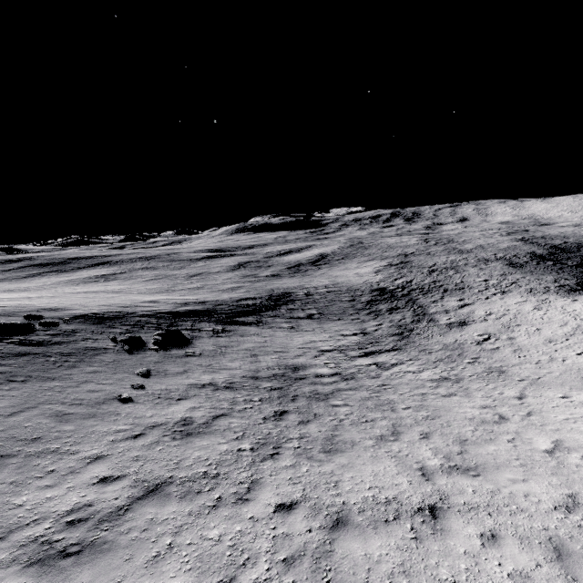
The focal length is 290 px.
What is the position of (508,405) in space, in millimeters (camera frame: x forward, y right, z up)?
(12438, 9270, -4878)

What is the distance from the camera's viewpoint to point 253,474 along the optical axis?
7.43 metres

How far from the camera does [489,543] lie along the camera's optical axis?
5.73 m

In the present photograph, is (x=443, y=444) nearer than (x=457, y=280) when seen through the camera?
Yes

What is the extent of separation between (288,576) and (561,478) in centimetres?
780

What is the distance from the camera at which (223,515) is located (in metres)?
6.02

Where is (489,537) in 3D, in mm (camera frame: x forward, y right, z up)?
(5855, 3980, -4950)

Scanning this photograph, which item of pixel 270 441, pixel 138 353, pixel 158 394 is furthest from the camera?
pixel 138 353

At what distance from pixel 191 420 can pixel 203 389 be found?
2.83m

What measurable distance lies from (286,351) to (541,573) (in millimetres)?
15781

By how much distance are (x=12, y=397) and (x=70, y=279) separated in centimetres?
6313

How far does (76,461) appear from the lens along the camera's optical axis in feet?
24.2

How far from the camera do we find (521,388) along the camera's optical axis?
14.2 meters

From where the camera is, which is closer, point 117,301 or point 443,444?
point 443,444

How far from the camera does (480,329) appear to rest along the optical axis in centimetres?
2441

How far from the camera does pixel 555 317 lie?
80.8ft

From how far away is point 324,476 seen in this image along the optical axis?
752 centimetres

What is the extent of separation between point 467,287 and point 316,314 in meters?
21.0

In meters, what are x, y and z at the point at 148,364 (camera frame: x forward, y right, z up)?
(15.07, -7.42, -3.79)

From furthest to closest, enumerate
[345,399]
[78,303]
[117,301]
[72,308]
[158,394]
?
[117,301] > [78,303] > [72,308] > [345,399] > [158,394]

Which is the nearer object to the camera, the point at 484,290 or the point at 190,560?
the point at 190,560

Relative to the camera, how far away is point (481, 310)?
94.8 feet

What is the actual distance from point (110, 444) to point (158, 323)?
52.7 ft
